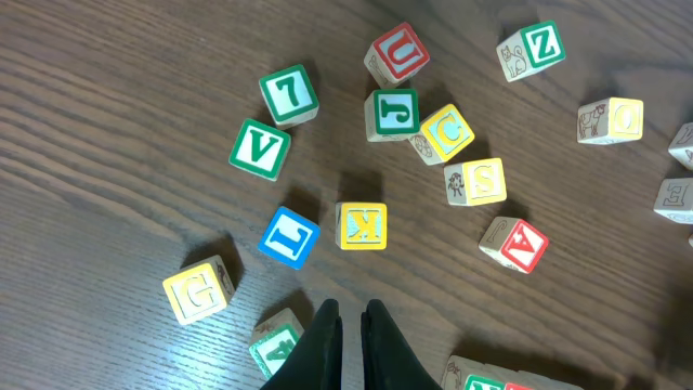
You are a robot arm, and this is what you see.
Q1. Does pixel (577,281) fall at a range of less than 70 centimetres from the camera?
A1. yes

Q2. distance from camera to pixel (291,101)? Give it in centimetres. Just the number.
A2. 22.0

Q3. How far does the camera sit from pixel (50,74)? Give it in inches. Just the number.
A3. 8.9

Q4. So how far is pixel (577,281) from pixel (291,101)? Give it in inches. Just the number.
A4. 10.5

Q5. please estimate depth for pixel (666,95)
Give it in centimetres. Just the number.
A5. 30.0

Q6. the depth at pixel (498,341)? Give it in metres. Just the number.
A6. 0.275

